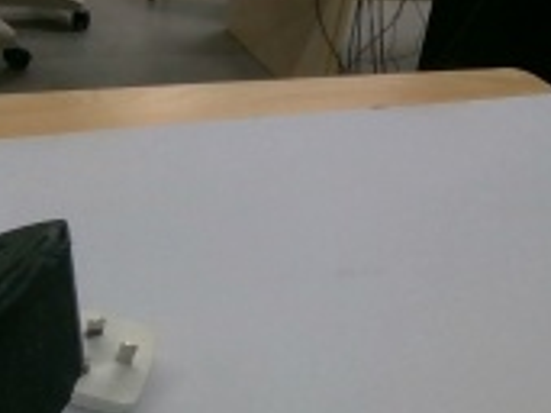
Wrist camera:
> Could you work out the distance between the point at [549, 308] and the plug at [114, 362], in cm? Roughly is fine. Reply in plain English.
Measured point to point, the point at [549, 308] and the plug at [114, 362] are 25 centimetres apart.
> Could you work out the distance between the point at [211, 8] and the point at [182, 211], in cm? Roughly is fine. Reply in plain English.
Measured point to point, the point at [211, 8] and the point at [182, 211] are 210 centimetres apart.
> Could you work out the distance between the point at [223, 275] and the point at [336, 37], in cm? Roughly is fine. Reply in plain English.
Measured point to point, the point at [223, 275] and the point at [336, 37] are 148 centimetres apart.
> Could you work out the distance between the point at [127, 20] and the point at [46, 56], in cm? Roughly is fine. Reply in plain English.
Measured point to point, the point at [127, 20] and the point at [46, 56] are 37 centimetres apart.
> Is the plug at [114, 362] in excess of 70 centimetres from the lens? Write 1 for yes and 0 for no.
0
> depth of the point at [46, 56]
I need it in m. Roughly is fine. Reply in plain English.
Seen from the camera, the point at [46, 56] lies at a depth of 1.87 metres.
